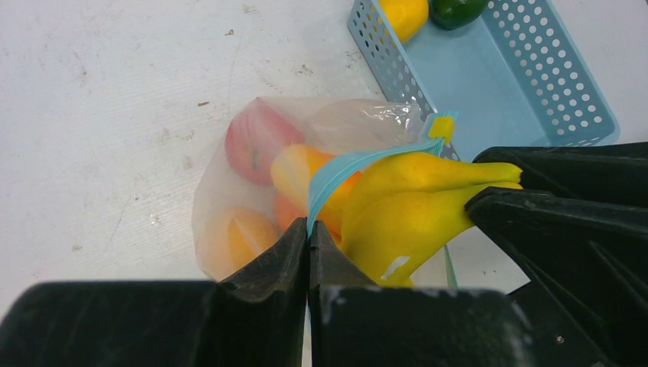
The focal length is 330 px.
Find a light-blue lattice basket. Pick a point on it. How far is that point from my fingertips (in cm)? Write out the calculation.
Where the fingertips would meet: pixel (310, 225), depth ≈ 14.9 cm
Light-blue lattice basket: pixel (497, 85), depth ≈ 44.9 cm
Forward = object depth − fingertip depth = 44.9 − 14.9 = 30.0 cm
Right of the fingertips ≈ 24.5 cm
Down from the fingertips ≈ -15.7 cm
Straight-line distance = √(forward² + right² + down²) = √(30.0² + 24.5² + (-15.7)²) = 41.8 cm
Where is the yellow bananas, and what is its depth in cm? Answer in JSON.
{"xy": [405, 207], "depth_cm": 13.0}
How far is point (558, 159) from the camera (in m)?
0.124
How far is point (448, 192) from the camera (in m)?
0.130
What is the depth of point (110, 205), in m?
0.334
